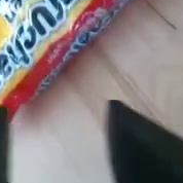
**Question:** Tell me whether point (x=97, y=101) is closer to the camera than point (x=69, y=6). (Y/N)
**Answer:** N

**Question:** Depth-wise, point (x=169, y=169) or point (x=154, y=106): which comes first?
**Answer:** Point (x=169, y=169)

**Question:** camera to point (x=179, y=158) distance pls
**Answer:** 72mm

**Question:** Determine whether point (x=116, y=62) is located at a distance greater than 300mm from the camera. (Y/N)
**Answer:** N

